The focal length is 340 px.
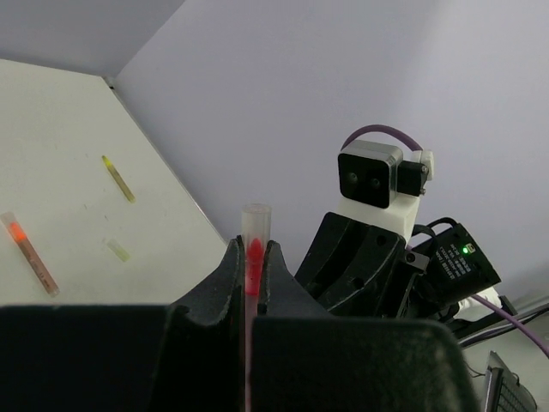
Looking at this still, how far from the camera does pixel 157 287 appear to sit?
566 millimetres

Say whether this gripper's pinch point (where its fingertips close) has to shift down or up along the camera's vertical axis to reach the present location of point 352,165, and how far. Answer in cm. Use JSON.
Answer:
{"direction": "up", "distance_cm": 4.8}

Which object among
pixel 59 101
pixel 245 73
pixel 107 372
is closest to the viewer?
pixel 107 372

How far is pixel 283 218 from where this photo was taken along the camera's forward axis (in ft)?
2.754

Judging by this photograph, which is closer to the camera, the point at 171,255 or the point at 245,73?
the point at 171,255

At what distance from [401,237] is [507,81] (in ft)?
2.153

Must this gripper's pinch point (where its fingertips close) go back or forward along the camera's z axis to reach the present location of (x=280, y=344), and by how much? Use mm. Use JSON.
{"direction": "back", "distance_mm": 116}

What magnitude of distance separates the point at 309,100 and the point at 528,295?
668mm

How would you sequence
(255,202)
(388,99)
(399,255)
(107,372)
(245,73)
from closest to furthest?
(107,372)
(399,255)
(388,99)
(245,73)
(255,202)

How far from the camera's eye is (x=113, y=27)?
2.250ft

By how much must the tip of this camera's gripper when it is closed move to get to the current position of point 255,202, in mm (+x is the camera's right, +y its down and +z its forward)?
(-40, -33, 697)

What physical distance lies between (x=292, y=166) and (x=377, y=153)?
575 mm

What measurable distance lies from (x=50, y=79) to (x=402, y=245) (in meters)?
0.715

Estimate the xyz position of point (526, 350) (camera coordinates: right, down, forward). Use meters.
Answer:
(0.575, 0.323, 0.754)

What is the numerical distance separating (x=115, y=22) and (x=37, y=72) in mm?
184

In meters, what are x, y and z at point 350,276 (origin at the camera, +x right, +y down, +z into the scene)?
(0.047, 0.042, 0.205)

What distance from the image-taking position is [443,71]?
68.7 centimetres

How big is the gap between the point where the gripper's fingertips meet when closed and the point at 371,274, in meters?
0.086

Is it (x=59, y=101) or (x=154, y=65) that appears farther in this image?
(x=154, y=65)

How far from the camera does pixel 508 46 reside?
0.651 meters

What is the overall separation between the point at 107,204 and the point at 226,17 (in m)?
0.496

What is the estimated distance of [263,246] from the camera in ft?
0.456

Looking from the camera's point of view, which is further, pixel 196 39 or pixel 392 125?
pixel 196 39

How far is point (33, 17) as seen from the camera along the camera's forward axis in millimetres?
549

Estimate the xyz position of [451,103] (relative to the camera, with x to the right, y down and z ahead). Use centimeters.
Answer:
(37.4, -22.0, 69.8)

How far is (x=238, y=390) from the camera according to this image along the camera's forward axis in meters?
0.077

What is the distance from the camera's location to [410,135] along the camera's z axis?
2.397 ft
